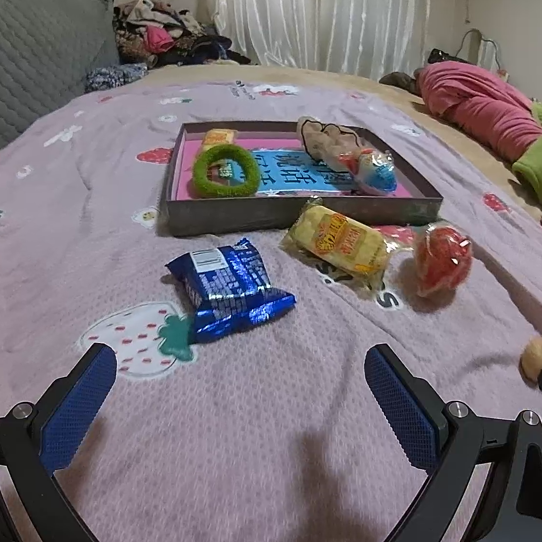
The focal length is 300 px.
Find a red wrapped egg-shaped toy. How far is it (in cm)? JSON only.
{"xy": [442, 259], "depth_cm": 18.1}
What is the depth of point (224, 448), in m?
0.126
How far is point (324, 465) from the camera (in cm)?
11.6
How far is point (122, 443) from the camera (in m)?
0.123
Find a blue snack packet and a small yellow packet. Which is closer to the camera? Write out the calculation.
Blue snack packet: at (229, 288), depth ~ 18.6 cm
Small yellow packet: at (218, 136), depth ~ 37.8 cm
Depths: 18.6 < 37.8
Closer to the camera: blue snack packet
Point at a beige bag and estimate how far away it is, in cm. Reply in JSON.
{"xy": [324, 136], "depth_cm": 35.4}
